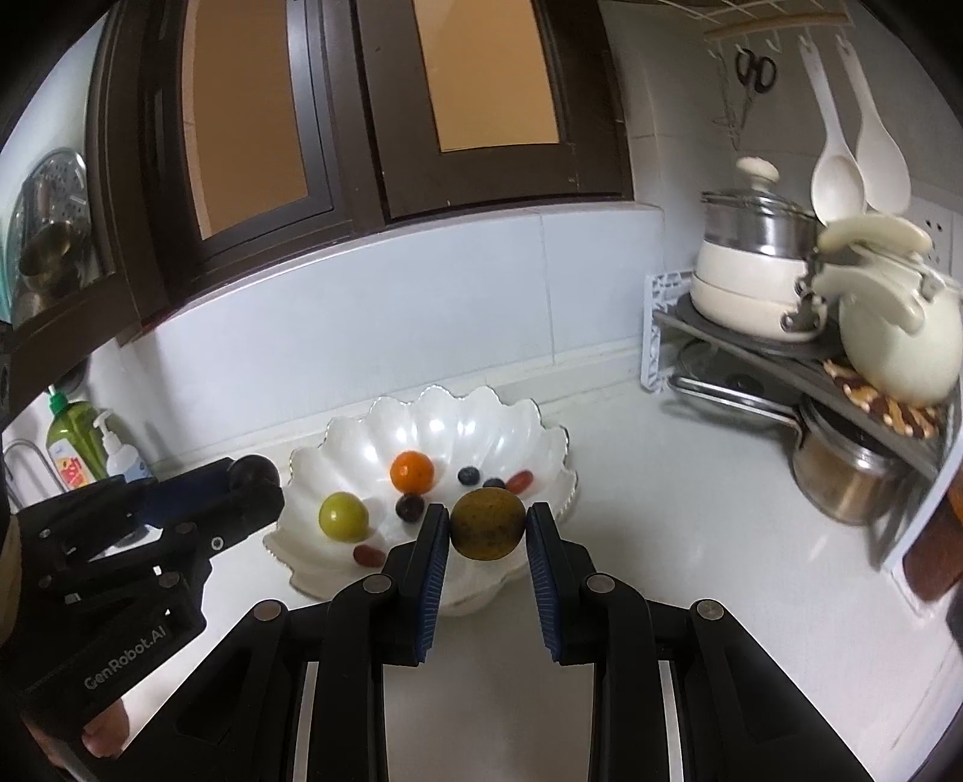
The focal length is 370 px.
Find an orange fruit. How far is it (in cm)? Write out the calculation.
Pixel: (413, 471)
Edge pixels: (390, 472), (433, 472)
Apparent size = 433 - 390 = 43 px
Actual size ~ 4.4 cm
Depth = focal length * actual size / apparent size = 370 * 4.4 / 43 = 37.9 cm
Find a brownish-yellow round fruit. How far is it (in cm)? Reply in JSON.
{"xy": [486, 517], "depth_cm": 11.8}
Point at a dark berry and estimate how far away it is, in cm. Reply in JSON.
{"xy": [409, 509], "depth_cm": 33.3}
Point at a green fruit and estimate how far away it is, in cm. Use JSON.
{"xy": [342, 517], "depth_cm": 30.8}
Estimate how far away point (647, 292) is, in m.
0.398
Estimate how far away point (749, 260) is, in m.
0.271
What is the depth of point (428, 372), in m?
0.458
